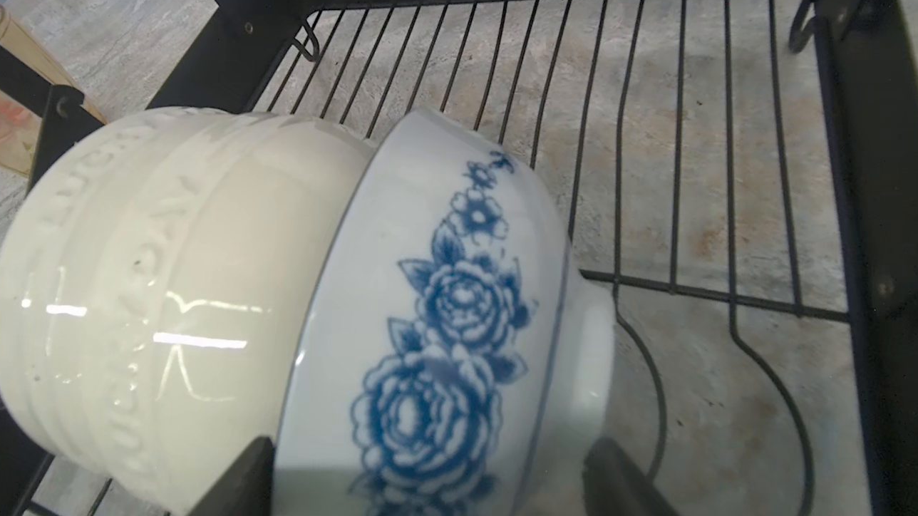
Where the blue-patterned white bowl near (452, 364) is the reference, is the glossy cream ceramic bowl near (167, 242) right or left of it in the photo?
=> Left.
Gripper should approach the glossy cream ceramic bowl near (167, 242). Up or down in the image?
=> Up.
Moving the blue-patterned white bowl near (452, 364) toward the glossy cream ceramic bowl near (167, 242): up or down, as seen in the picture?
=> Up.
